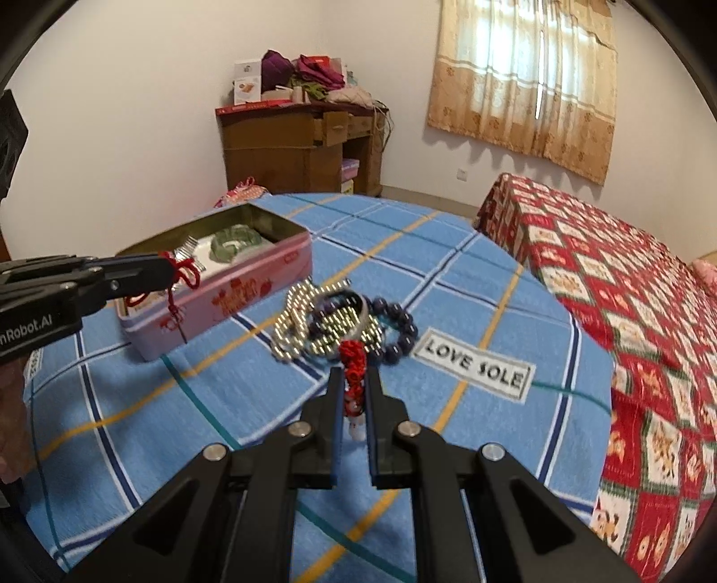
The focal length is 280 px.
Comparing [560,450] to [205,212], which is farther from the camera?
[205,212]

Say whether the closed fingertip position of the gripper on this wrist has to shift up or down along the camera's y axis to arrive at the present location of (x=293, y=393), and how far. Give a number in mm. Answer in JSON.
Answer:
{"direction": "down", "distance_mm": 22}

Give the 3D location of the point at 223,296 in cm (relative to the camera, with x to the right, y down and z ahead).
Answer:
(-10.9, -0.8, 21.9)

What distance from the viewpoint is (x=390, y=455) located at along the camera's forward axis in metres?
0.070

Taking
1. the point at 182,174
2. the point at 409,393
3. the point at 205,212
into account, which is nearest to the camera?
the point at 409,393

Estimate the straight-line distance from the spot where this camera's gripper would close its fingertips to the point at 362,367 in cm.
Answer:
1.7

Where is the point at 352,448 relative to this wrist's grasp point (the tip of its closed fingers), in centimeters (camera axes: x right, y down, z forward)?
(0.0, 4.7, 1.8)

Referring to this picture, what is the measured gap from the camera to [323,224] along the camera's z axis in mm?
370

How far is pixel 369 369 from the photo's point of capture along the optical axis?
11.6cm

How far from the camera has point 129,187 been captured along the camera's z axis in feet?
2.649

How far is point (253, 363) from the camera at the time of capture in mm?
195

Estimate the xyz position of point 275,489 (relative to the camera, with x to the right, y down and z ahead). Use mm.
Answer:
(-18, 44, 54)

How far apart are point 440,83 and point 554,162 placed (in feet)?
3.352

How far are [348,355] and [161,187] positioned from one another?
1357mm

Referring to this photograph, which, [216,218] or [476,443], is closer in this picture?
[476,443]

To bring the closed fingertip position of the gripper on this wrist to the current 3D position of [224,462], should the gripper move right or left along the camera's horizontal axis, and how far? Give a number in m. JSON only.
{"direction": "left", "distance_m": 0.036}

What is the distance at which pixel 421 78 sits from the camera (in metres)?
1.495

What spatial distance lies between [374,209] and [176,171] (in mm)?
1176

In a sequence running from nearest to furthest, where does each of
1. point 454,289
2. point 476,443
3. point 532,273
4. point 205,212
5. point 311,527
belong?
1. point 311,527
2. point 476,443
3. point 454,289
4. point 532,273
5. point 205,212

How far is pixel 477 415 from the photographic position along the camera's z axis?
0.160m

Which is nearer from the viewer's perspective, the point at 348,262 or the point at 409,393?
the point at 409,393

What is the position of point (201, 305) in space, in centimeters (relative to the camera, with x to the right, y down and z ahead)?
(-12.3, -0.1, 20.5)

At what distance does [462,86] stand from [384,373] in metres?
2.174

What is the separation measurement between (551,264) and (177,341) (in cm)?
52.2

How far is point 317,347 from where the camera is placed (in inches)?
7.59

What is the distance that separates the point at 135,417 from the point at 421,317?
0.816 ft

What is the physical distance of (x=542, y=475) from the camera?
112 millimetres
